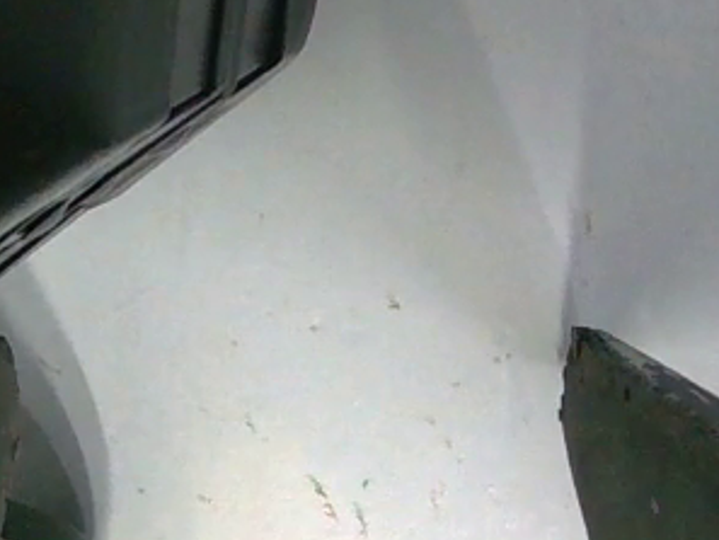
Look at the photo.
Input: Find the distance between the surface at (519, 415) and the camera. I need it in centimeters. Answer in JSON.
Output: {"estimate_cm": 16.0}
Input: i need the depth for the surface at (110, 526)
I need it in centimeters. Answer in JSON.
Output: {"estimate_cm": 18.6}
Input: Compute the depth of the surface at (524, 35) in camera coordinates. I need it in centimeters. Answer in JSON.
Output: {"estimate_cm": 14.0}
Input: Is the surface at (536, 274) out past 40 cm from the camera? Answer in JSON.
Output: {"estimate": false}
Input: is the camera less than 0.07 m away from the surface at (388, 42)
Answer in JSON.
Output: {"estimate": false}
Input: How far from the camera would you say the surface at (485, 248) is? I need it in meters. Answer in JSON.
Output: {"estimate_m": 0.152}
